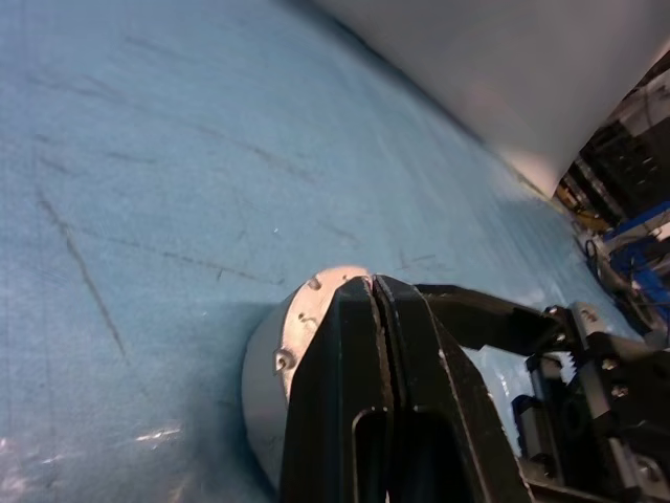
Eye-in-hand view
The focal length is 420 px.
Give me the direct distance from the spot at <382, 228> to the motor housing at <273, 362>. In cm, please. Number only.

18.3

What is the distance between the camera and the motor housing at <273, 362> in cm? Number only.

13.2

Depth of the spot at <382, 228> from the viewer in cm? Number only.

29.9

